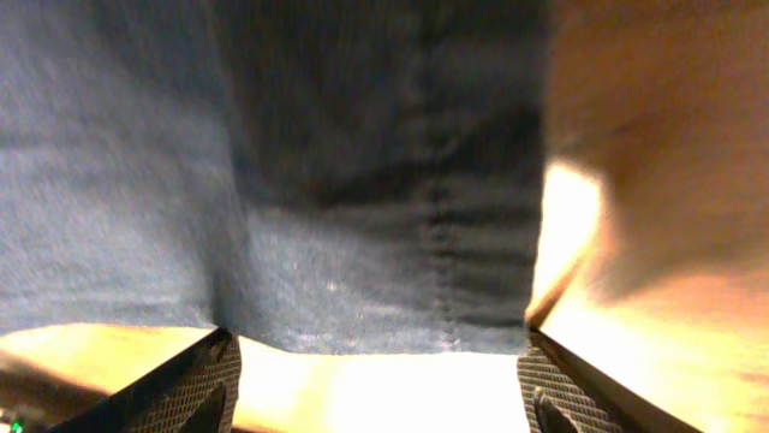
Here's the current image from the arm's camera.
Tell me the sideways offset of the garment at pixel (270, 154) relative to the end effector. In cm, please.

left by 1.9 centimeters

